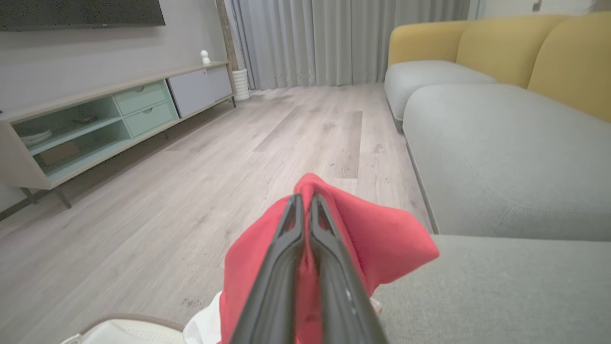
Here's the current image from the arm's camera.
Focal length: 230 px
> What is the distance between the camera and the pale wood floor @ (x=190, y=190)?
Approximately 1.23 m.
> how far between the low cabinet @ (x=95, y=119) and the pale wood floor @ (x=190, y=190)
Best guess: 0.89 m.
> At what distance from the camera does the low cabinet @ (x=95, y=119) appear?
The depth is 1.44 m.
> What's the depth of the point at (x=528, y=282) in this frame?
Maybe 0.27 m.
